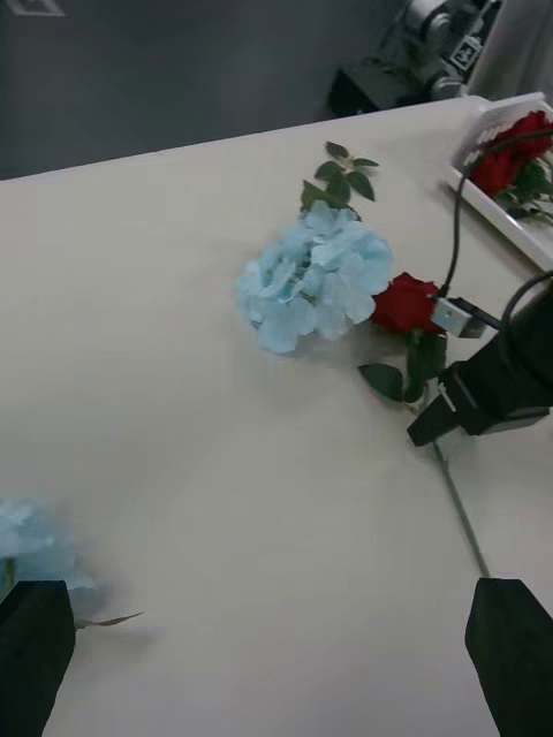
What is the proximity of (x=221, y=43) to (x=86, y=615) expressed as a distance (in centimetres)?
282.4

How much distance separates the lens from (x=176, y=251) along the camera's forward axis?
1.614 ft

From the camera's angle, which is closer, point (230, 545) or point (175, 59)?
point (230, 545)

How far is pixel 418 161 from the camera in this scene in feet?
2.52

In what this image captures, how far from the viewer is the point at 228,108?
6.819 feet

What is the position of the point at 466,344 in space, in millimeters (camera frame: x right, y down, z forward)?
(238, -30, 559)

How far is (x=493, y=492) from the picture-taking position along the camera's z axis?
0.46m

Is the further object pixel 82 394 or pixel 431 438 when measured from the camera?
pixel 431 438

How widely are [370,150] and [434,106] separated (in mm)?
302

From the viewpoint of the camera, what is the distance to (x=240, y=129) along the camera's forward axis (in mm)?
2024

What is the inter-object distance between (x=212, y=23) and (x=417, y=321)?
275.1cm

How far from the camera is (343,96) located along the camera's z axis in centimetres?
228.8

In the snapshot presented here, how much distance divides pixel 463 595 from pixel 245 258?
40.0 cm

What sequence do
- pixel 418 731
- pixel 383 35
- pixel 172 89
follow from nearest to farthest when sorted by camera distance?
pixel 418 731 → pixel 172 89 → pixel 383 35

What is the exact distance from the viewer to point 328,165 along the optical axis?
2.177ft

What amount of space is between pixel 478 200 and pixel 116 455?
65.3 cm

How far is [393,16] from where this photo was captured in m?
3.45

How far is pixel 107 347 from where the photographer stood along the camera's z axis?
40.7 cm

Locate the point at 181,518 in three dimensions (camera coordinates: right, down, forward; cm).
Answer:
(-7.2, 11.7, 34.9)

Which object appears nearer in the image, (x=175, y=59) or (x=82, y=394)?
(x=82, y=394)

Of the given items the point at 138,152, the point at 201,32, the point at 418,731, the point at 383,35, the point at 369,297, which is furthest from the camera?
the point at 383,35

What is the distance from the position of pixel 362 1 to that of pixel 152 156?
12.811 ft

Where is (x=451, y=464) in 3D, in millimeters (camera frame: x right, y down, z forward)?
(179, 98, 457)
